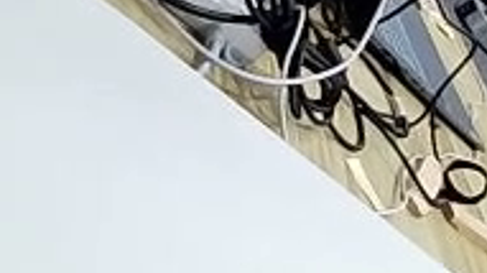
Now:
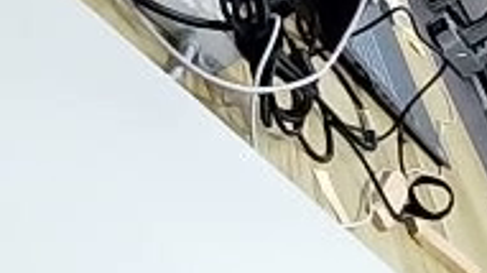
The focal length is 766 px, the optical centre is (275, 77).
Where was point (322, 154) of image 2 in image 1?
[354, 143]
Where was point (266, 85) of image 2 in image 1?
[294, 76]
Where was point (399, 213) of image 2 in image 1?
[434, 198]
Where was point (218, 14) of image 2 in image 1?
[242, 8]
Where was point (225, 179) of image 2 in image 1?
[257, 173]
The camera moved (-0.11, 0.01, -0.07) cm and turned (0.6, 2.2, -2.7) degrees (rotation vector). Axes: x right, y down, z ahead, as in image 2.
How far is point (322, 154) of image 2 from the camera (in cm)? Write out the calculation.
Same point in image 1: (354, 143)
Lens distortion: small
Without the rotation = (354, 143) rotated by (-0.6, -2.2, 2.7) degrees = (321, 154)
Parallax in x = 321 − 322 = -1 px, too small to triangulate
Depth by eye ≈ 61.8 cm
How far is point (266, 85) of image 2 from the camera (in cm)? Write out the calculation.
Same point in image 1: (294, 76)
Lens distortion: small
Without the rotation = (294, 76) rotated by (-0.6, -2.2, 2.7) degrees = (264, 84)
Parallax in x = 264 − 266 = -2 px, too small to triangulate
Depth by eye ≈ 52.2 cm
